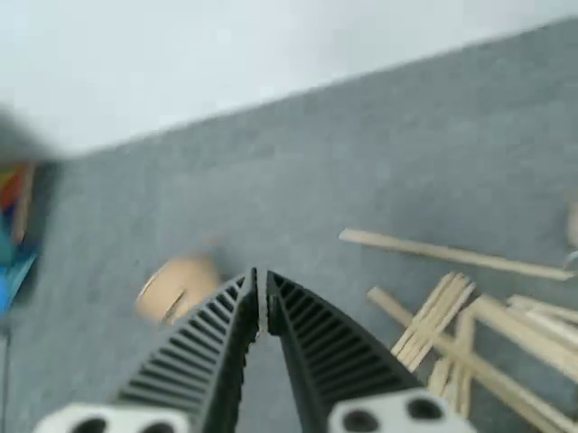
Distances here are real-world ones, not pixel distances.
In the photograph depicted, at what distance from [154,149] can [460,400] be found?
1.349 feet

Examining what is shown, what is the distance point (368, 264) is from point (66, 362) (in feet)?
0.997

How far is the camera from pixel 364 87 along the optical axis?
1.562 feet

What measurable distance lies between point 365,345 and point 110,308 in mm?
377

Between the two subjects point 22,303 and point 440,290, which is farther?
point 22,303

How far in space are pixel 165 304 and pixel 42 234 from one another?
9.22 inches

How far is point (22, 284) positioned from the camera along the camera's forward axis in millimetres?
444

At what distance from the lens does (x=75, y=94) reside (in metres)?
0.446

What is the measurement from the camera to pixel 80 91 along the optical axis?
0.445 metres

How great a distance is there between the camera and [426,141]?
42.6 centimetres

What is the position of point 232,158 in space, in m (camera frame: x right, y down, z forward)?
(-0.063, -0.068, 0.466)

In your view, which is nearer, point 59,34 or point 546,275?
point 546,275

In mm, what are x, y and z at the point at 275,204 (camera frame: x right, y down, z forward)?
(-13, -14, 427)

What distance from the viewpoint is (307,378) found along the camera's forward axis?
0.086m

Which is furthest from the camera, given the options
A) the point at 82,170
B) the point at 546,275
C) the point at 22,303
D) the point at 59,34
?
the point at 82,170

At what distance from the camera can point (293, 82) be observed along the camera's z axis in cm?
47.8

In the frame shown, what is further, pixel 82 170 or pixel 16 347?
pixel 82 170

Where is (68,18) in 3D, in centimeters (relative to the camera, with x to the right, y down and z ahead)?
(-20.1, -18.2, 37.3)

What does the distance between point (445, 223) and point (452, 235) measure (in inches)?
0.54

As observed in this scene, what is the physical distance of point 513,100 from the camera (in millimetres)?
428

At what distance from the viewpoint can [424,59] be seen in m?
0.478

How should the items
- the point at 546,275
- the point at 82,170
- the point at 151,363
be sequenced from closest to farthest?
the point at 151,363 → the point at 546,275 → the point at 82,170

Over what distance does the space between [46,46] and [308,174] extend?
0.285 m
